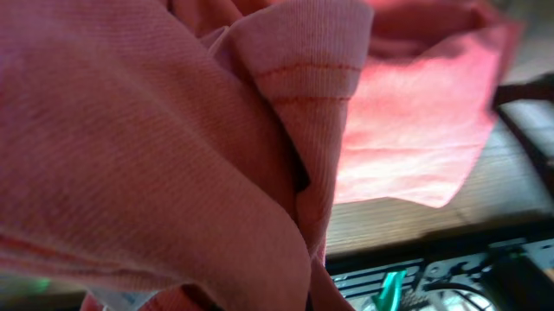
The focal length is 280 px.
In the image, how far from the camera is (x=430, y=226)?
1.012 feet

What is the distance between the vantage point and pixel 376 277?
31.6cm

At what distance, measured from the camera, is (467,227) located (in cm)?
32.5

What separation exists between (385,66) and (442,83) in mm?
41

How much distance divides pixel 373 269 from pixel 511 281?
0.148m

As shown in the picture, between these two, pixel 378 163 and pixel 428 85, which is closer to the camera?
pixel 428 85

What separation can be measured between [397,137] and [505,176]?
17.0cm

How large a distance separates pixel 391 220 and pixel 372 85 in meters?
0.166

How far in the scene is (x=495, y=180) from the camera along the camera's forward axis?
0.285 metres

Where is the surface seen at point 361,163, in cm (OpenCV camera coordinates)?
(6.2, 0.6, 21.5)

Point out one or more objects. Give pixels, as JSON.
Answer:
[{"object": "bunched fabric", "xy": [131, 130]}]

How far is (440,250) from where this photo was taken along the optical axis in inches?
12.50

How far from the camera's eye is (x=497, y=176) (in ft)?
0.921

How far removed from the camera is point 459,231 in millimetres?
326

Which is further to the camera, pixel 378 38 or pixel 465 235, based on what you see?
pixel 465 235

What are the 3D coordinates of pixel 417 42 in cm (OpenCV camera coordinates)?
(8.7, -7.1, 17.5)

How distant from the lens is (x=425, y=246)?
32.1cm

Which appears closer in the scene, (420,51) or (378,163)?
(420,51)
